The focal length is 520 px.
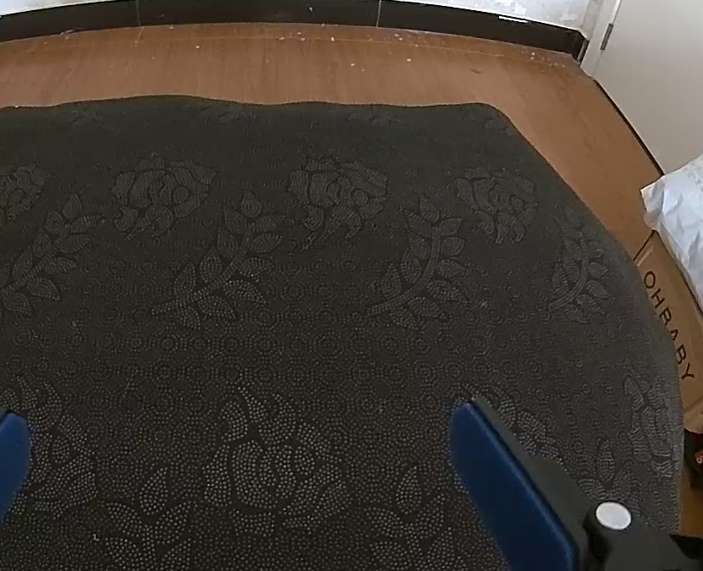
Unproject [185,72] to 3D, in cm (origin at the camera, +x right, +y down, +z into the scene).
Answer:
(-44.7, -60.1, 131.5)

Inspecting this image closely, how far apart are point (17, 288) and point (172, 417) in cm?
17.7

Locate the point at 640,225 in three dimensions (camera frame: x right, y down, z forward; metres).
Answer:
(0.794, -0.148, 1.243)

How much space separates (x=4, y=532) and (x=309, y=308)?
27.5 cm

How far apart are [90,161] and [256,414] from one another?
305 mm

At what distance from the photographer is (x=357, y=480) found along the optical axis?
0.323 meters

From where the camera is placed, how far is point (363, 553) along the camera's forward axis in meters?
0.294

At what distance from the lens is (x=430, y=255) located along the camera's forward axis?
44.5cm

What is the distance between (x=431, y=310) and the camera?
41.2 cm

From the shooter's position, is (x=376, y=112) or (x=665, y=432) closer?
(x=665, y=432)

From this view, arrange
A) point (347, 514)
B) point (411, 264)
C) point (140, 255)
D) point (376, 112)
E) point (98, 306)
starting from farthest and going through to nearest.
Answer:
point (376, 112) → point (411, 264) → point (140, 255) → point (98, 306) → point (347, 514)

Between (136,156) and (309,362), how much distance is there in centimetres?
27.1

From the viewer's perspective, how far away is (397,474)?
1.079 ft

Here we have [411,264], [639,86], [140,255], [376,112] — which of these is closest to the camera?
[140,255]

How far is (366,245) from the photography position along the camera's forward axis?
17.30 inches

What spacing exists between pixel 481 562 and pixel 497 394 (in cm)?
12.6

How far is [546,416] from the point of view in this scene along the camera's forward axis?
371 millimetres

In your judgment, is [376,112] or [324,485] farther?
[376,112]

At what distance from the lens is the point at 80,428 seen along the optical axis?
307 millimetres

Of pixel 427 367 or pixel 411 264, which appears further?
pixel 411 264

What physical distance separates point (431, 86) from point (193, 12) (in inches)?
31.20

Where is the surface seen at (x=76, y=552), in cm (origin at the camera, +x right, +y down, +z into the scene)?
(-16.1, 17.0, 25.7)

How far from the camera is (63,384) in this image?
321 mm
